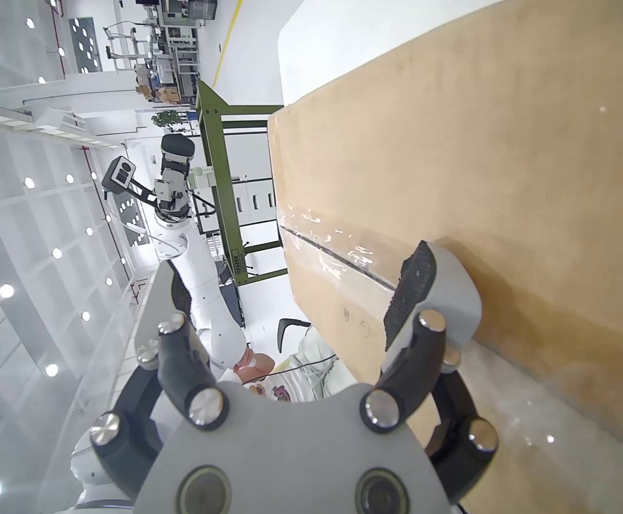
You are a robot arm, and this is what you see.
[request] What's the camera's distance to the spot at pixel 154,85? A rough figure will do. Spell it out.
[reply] four hundred fifty centimetres
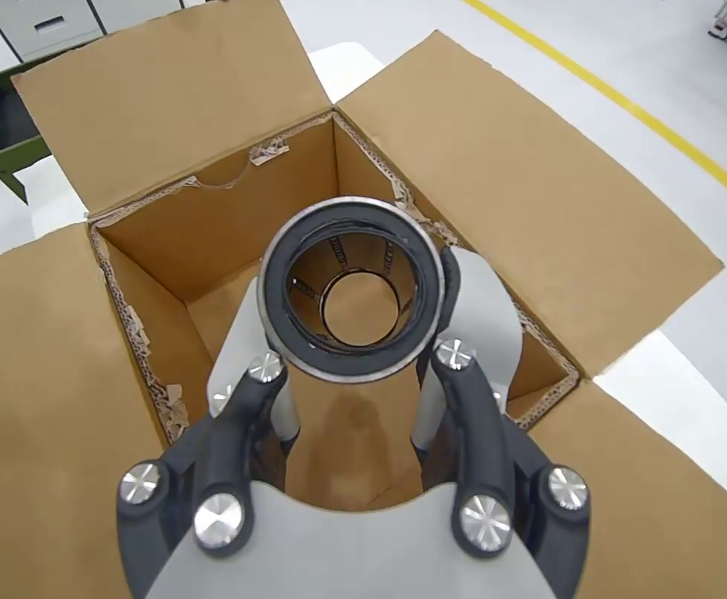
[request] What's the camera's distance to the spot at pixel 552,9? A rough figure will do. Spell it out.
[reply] one hundred eighty-four centimetres
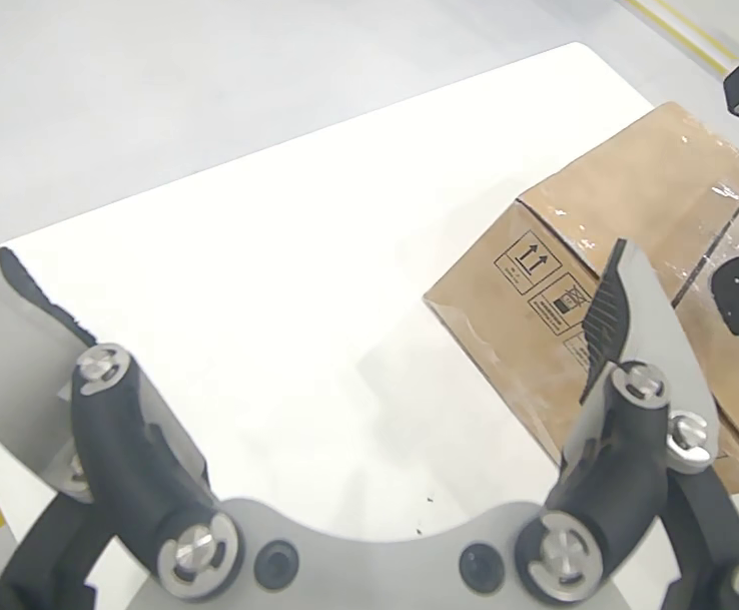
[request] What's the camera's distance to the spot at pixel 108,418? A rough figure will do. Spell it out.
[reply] seven centimetres
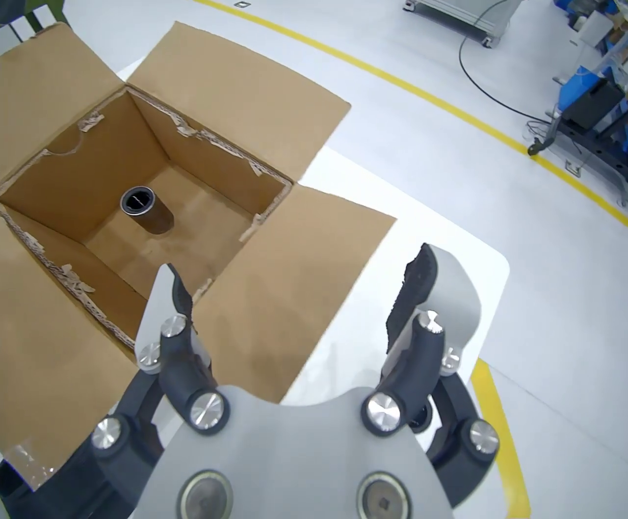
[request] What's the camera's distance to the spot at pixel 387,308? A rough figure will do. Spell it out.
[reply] thirty-eight centimetres
